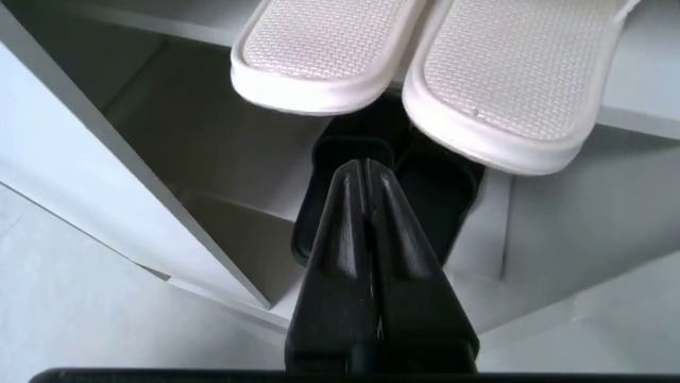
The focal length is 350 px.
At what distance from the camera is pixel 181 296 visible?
676 mm

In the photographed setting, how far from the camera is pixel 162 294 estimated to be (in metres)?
0.683

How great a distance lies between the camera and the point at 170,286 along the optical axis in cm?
69.0

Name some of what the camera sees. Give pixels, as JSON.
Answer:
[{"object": "white slippers", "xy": [426, 64]}, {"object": "black slippers", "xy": [452, 197]}]

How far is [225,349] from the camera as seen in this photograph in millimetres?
621
